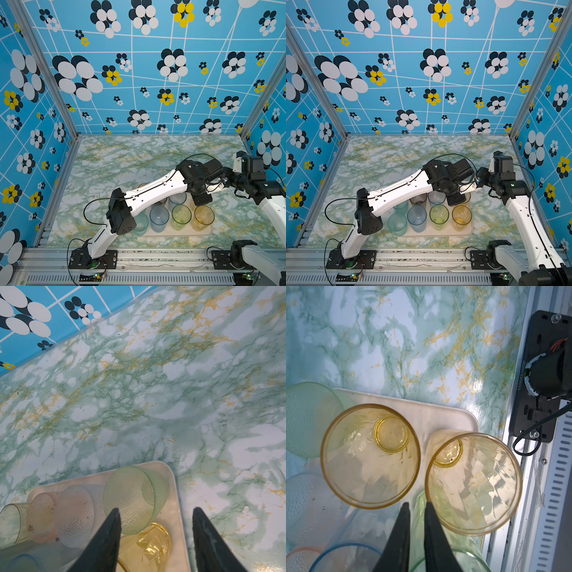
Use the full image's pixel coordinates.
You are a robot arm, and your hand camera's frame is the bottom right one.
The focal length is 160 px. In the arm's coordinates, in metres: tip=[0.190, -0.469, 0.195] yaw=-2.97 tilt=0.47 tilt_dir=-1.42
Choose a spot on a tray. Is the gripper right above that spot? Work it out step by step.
Tray: pixel (445, 414)
Spot straight below the gripper: (413, 481)
Offset right in the image ~ 0.054 m
Offset up in the image ~ 0.058 m
Image right, in the arm's axes = (cos(yaw), sin(yaw)) = (cos(-2.97), sin(-2.97)) = (-0.985, -0.171)
Image up, in the arm's axes = (-sin(yaw), cos(yaw)) = (0.171, -0.985)
Move = offset right * image right + offset up * image up = 0.054 * (-0.985, -0.171) + 0.058 * (0.171, -0.985) = (-0.043, -0.066) m
Goal = tip + move = (0.190, -0.469) + (-0.043, -0.066) = (0.147, -0.535) m
Length of the move = sqrt((-0.043)**2 + (-0.066)**2) = 0.079 m
Lined up (within 0.02 m)? 0.079 >= 0.02, so no
